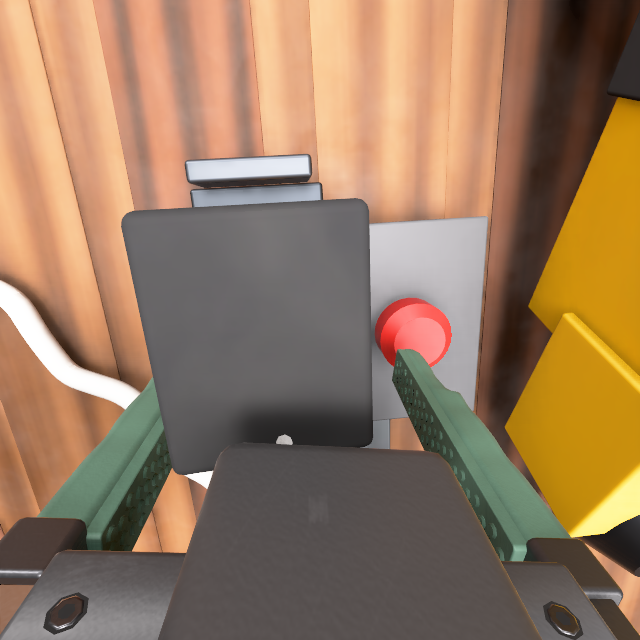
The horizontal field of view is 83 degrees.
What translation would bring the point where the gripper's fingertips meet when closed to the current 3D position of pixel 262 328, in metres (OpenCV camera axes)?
(-0.004, -0.017, -0.111)

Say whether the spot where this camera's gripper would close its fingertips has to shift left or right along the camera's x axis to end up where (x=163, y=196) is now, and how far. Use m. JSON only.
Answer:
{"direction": "left", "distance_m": 0.095}

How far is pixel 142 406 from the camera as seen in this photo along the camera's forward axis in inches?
4.19

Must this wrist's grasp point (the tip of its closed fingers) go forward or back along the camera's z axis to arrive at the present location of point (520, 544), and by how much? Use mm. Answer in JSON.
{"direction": "back", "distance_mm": 93}

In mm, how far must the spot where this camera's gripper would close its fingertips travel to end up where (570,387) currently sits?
133

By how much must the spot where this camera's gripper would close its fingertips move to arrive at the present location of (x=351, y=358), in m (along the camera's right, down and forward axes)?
(0.011, -0.012, -0.108)

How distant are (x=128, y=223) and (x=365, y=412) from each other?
47 mm

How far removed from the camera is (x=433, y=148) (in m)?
0.236

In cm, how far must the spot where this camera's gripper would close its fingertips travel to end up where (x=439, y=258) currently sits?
9.8

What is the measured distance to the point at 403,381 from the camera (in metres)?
0.153

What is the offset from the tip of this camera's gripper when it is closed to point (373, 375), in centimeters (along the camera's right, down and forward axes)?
(3.9, 1.6, 5.6)

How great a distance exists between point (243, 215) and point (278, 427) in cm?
3.5

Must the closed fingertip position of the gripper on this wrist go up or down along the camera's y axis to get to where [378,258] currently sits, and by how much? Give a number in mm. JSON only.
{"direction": "up", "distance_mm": 53}

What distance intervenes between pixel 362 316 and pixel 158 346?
0.032m

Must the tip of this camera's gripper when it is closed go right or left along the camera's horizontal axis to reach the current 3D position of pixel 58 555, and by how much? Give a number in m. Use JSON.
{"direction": "left", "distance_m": 0.033}

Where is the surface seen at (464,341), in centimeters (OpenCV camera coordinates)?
(8.9, 1.3, 22.1)

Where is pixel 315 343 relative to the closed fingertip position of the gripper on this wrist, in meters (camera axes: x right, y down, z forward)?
(0.005, -0.014, -0.109)

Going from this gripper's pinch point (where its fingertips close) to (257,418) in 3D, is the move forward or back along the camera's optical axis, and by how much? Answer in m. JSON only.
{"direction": "back", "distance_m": 0.107}

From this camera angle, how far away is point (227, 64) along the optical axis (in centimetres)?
21.3

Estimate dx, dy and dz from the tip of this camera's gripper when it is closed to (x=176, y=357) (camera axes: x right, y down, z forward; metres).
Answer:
(-0.017, -0.013, -0.112)
